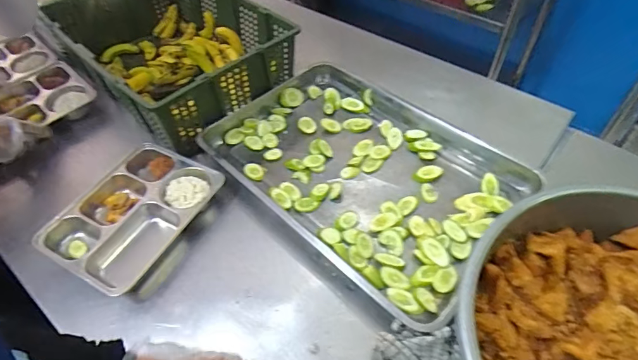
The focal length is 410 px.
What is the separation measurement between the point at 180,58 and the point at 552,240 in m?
0.92

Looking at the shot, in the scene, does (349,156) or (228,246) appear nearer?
(228,246)

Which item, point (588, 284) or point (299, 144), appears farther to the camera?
point (299, 144)

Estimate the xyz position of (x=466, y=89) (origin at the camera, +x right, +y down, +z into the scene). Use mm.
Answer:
(361, -222, 996)

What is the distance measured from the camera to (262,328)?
0.64 metres

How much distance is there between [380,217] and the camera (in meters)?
0.74

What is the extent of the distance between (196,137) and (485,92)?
2.205 feet

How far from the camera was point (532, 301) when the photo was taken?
1.848 feet

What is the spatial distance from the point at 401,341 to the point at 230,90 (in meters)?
0.59

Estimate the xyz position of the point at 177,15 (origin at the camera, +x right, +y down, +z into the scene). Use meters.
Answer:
(-0.405, -0.471, 1.169)

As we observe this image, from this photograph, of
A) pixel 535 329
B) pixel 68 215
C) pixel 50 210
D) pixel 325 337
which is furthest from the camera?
pixel 50 210

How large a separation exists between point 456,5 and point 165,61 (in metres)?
1.24

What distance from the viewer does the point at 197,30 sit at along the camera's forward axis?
3.744 feet

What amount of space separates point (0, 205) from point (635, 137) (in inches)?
77.61

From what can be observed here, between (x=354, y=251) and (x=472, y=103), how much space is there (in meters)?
0.51

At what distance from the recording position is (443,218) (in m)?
0.75

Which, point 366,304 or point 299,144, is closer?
point 366,304

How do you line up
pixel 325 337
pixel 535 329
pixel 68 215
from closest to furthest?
pixel 535 329, pixel 325 337, pixel 68 215

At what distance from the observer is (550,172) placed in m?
0.84

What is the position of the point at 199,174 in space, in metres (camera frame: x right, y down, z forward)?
(-0.233, -0.011, 0.797)

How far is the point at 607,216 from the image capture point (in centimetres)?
61.1

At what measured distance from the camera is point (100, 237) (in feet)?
2.38

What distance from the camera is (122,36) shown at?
3.808 ft
